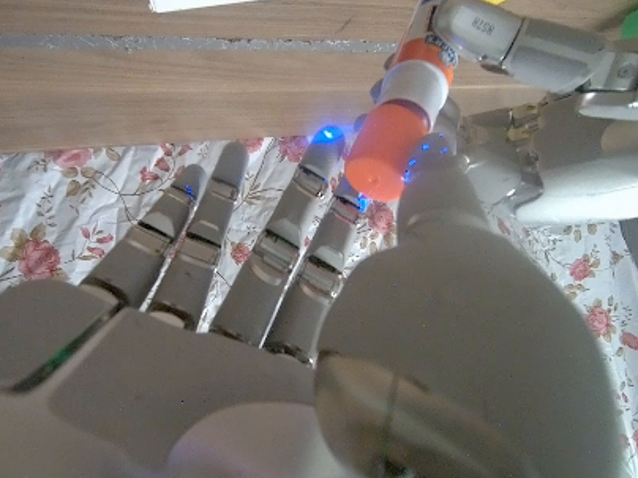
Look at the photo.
Along the optical axis, what's the offset from the spot at x=308, y=30 to the spot at x=580, y=305? Tell me briefly.

Around 57.9 cm, I think.

What's the camera depth reading for the spot at x=204, y=100? Tell me briefly.

Around 43.6 cm.

Depth reading at the spot at x=409, y=16? Tell me briefly.

Maybe 38.0 cm.

Would you say the spot at x=258, y=26 or the spot at x=125, y=175 is farther from the camera? Answer in a sentence.

My answer is the spot at x=125, y=175.

how far is it the spot at x=125, y=175 to the spot at x=258, y=26
Answer in a sentence.

My estimate is 32.2 cm.

In the actual world, the spot at x=409, y=16 is how far from the spot at x=580, y=305? Tell me briefly.

Around 83.5 cm.

What's the depth of the spot at x=82, y=33 in this frame? Answer in a sentence.

The depth is 27.1 cm.

